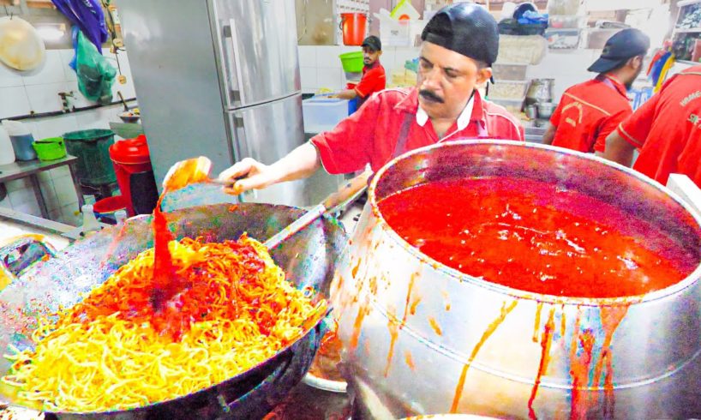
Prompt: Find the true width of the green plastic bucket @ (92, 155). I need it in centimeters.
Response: 36.1 centimeters

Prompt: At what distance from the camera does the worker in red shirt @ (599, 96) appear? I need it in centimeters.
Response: 182.6 centimeters

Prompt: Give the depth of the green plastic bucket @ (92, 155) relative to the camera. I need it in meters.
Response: 2.813 meters

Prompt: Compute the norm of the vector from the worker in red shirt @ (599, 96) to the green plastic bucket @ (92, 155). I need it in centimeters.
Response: 279.5 centimeters

